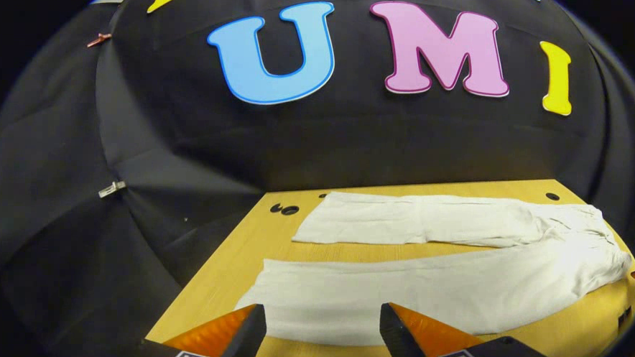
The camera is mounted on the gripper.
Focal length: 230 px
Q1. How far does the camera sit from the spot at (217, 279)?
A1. Somewhere near 42.0 cm.

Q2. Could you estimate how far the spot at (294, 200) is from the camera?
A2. Approximately 74.5 cm.

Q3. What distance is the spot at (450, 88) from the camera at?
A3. Approximately 46.0 cm.

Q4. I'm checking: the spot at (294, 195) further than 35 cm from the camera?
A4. Yes.

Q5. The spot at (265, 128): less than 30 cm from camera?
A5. No.

